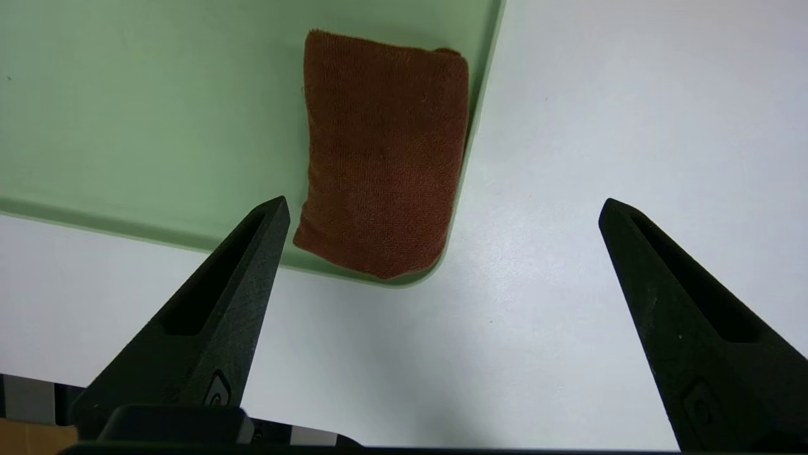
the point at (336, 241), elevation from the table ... 0.058 metres.
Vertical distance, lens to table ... 0.269 metres.
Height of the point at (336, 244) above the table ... 0.057 metres.
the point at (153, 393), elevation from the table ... 0.218 metres.
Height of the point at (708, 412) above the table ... 0.209 metres.
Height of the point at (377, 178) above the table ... 0.063 metres.
